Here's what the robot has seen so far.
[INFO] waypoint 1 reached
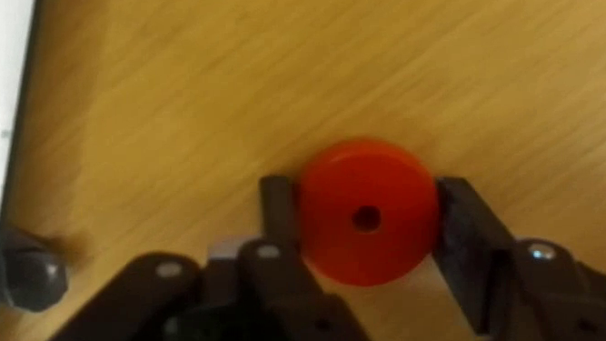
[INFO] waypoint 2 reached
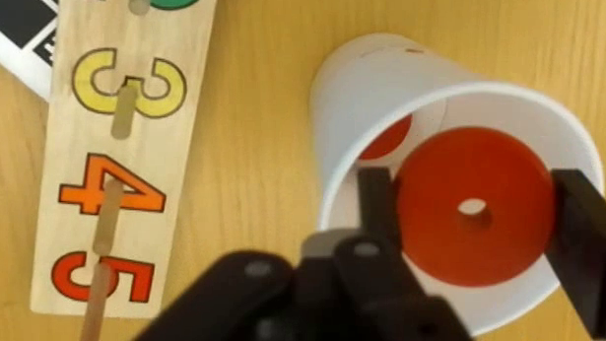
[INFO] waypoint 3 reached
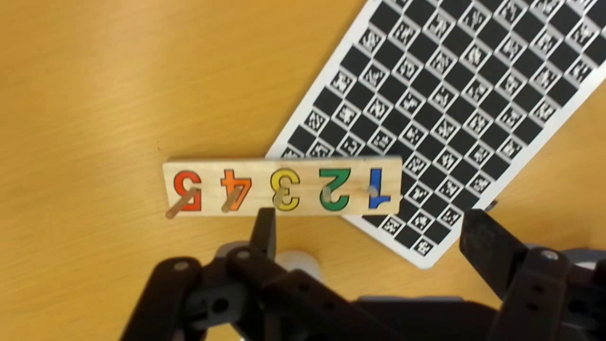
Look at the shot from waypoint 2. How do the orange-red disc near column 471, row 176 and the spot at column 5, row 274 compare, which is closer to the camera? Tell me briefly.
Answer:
The orange-red disc near column 471, row 176 is in front.
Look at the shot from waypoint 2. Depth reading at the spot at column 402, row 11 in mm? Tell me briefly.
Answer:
297mm from the camera.
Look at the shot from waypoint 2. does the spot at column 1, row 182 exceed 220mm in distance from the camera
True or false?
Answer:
true
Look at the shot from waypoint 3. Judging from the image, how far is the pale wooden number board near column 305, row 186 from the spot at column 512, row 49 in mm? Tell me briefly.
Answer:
approx 208mm
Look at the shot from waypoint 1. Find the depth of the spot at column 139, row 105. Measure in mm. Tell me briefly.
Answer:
162mm or so.
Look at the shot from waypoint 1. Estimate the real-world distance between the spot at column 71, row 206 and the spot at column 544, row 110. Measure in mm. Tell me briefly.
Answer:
roughly 122mm
